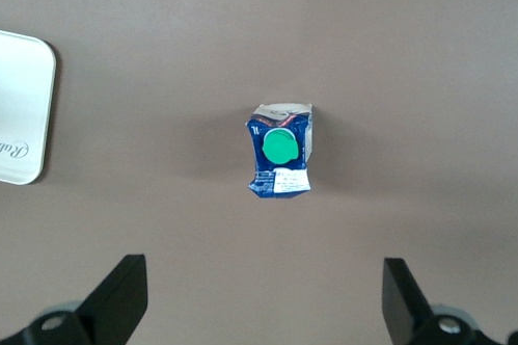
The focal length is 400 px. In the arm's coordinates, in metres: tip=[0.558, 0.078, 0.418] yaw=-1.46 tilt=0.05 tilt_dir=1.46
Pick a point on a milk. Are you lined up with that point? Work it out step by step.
Milk: pixel (280, 152)
Where the gripper would land: (292, 159)
Offset right in the image ≈ -0.011 m
Offset up in the image ≈ 0.006 m
Image right, in the arm's axes = (cos(yaw), sin(yaw)) = (cos(-1.46), sin(-1.46)) = (0.111, -0.994)
Image up, in the arm's axes = (-sin(yaw), cos(yaw)) = (0.994, 0.111)
Move = offset right · image right + offset up · image up = -0.011 · (0.111, -0.994) + 0.006 · (0.994, 0.111) = (0.005, 0.012) m
New position = tip + move = (0.558, 0.078) + (0.005, 0.012) = (0.563, 0.090) m
Distance to move = √(0.005² + 0.012²) = 0.013 m
Lined up (within 0.02 m)? 0.013 < 0.02, so yes
